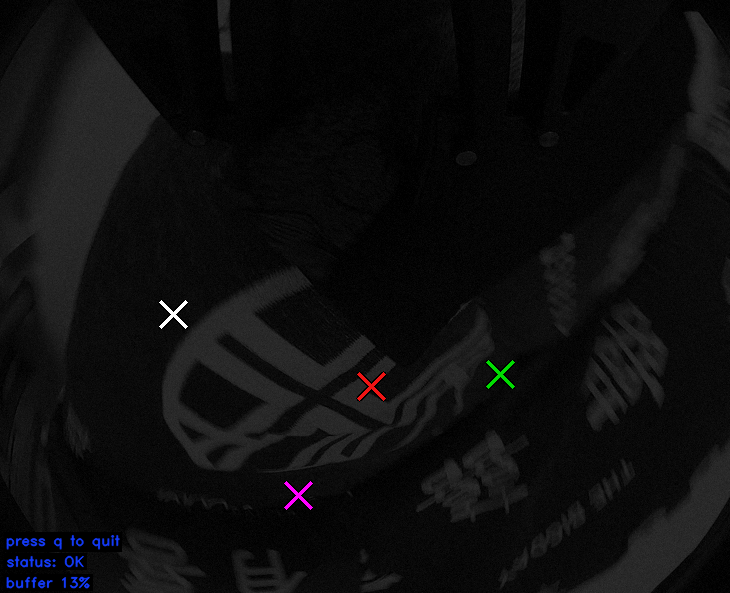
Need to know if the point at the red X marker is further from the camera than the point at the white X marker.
Yes

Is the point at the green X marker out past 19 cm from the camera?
Yes

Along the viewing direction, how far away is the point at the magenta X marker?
Roughly 34.8 cm

